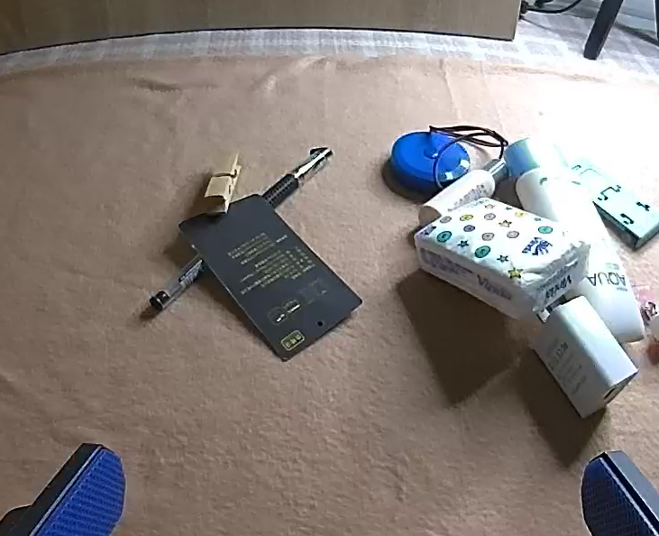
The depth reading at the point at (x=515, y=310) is ten inches.
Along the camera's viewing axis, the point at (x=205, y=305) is eleven inches out.
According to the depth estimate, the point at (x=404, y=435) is nine inches from the camera.
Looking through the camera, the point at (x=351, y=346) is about eleven inches away.
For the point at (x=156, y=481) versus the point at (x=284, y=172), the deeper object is the point at (x=284, y=172).
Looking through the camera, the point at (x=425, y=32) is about nineteen inches away.
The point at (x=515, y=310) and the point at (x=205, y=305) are six inches apart.
